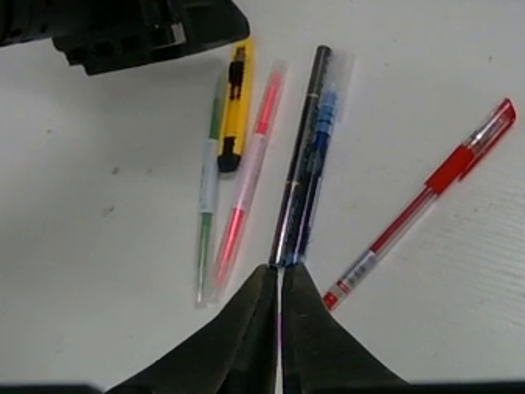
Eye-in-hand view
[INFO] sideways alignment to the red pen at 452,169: 3.4 inches to the right.
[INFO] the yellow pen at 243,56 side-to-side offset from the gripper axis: 1.3 inches to the left.
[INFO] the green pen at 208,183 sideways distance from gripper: 2.0 inches to the left.
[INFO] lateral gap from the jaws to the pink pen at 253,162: 0.9 inches to the left.
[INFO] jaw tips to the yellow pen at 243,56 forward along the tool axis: 9.5 inches.
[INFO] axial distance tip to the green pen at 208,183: 6.3 inches.
